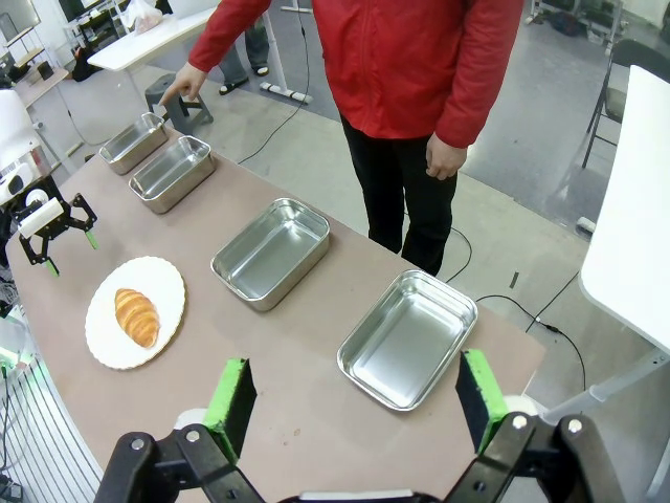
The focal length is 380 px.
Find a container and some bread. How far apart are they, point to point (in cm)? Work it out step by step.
Container: at (264, 262), depth ≈ 64.3 cm
Bread: at (136, 311), depth ≈ 56.5 cm
Difference across the image ≈ 22.4 cm
Depth difference = 64.3 - 56.5 = 7.8 cm
Total distance = sqrt(difference across the image^2 + depth difference^2) = sqrt(22.4^2 + 7.8^2) = 23.7 cm
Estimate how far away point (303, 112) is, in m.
2.43
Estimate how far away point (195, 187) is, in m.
0.78
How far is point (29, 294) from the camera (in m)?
0.68
